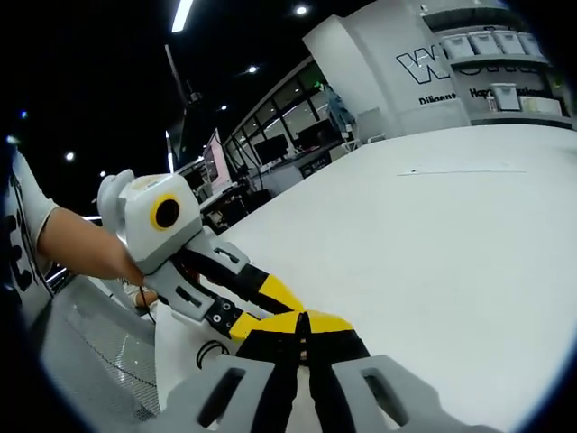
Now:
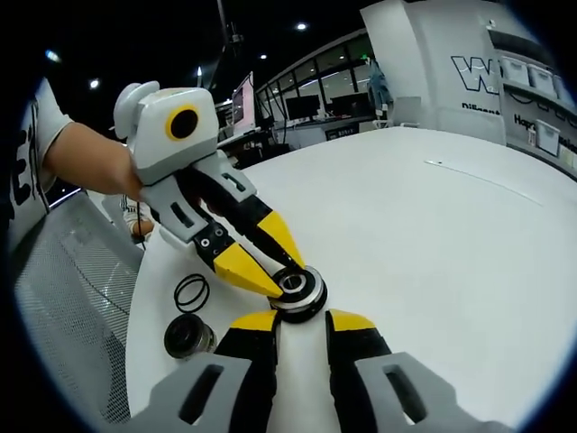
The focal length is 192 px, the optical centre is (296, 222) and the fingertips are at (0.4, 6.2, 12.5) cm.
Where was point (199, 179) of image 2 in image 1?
[194, 257]
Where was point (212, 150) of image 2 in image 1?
[198, 228]
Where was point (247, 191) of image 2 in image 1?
[241, 262]
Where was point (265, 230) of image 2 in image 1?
[267, 294]
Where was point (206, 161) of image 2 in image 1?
[195, 239]
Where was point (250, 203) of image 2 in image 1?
[246, 273]
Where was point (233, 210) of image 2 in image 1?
[232, 282]
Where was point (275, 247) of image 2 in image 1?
[279, 306]
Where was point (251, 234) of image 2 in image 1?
[255, 299]
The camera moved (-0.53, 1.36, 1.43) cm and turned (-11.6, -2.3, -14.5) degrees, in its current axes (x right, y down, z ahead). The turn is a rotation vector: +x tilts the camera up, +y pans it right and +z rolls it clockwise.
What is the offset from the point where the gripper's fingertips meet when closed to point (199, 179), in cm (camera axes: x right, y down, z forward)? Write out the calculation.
Same point in image 1: (194, 257)
Lens distortion: too large to triangulate
Depth by eye: about 13.7 cm
Right of the camera: about -7.8 cm
Down from the camera: about -3.4 cm
Offset = (right, down, depth) - fingertips = (-7.8, -3.4, 13.7) - (0.4, 6.2, 12.5) = (-8.2, -9.6, 1.2) cm
Between the fingers? no
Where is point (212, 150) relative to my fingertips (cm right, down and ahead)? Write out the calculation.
Same point in image 1: (198, 228)
Lens distortion: too large to triangulate
Depth by eye: about 13.6 cm
Right of the camera: about -6.8 cm
Down from the camera: about -5.8 cm
Offset = (right, down, depth) - fingertips = (-6.8, -5.8, 13.6) - (0.4, 6.2, 12.5) = (-7.2, -12.0, 1.1) cm
Between the fingers? no
